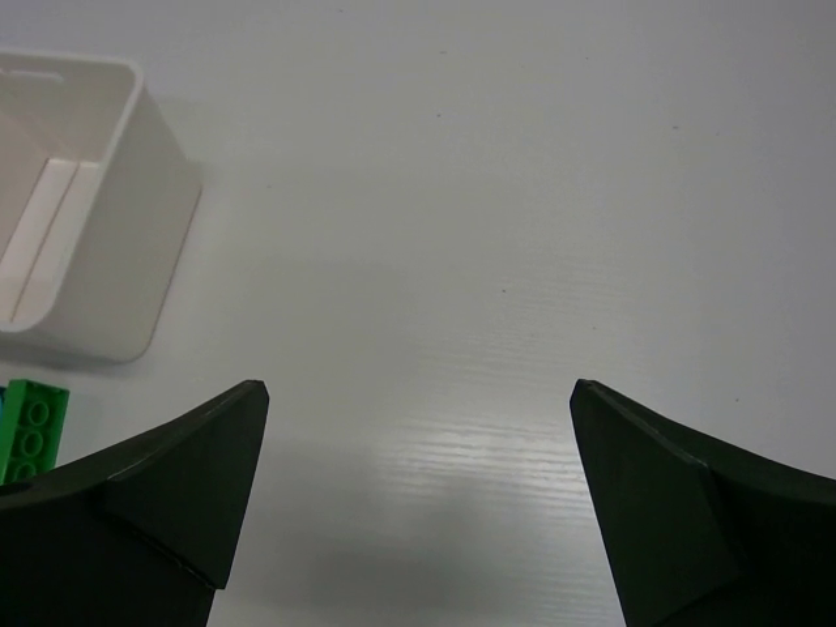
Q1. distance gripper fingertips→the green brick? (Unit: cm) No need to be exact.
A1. 24 cm.

